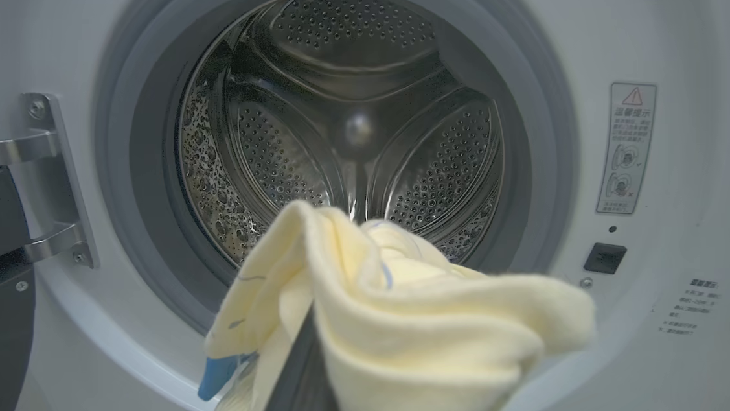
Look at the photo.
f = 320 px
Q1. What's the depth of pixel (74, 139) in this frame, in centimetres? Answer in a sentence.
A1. The estimated depth of pixel (74, 139) from the camera is 21.1 cm.

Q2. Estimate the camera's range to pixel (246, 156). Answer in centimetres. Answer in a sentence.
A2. Along the camera's viewing axis, pixel (246, 156) is 57.1 cm out.

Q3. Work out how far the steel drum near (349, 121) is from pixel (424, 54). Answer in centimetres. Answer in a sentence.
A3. Measured point to point, the steel drum near (349, 121) and pixel (424, 54) are 15.1 cm apart.

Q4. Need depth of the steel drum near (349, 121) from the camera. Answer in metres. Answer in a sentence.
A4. The camera is separated from the steel drum near (349, 121) by 0.518 m.

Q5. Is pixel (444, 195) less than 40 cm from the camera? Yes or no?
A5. No.

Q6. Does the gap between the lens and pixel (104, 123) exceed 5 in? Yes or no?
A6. Yes.

